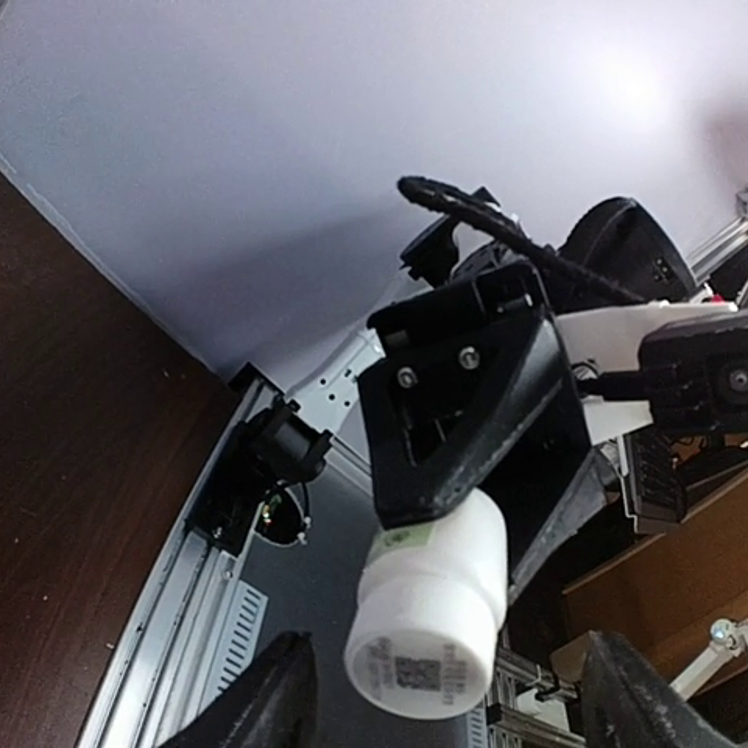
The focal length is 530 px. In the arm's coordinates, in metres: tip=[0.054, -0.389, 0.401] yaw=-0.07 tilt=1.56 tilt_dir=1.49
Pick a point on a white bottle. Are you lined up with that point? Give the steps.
White bottle: pixel (433, 585)
Spot straight below the gripper: (452, 660)
Offset right in the picture ≈ -0.017 m
Offset up in the picture ≈ 0.002 m
Picture right, in the arm's axes = (cos(yaw), sin(yaw)) = (cos(-0.07), sin(-0.07)) = (0.998, -0.070)
Picture up, in the arm's axes = (-sin(yaw), cos(yaw)) = (0.070, 0.998)
Move = offset right · picture right + offset up · picture up = -0.017 · (0.998, -0.070) + 0.002 · (0.070, 0.998) = (-0.017, 0.003) m
New position = tip + move = (0.054, -0.389) + (-0.017, 0.003) = (0.037, -0.386) m
Length of the move = √((-0.017)² + 0.003²) = 0.017 m
Lined up (within 0.02 m)? 0.017 < 0.02, so yes
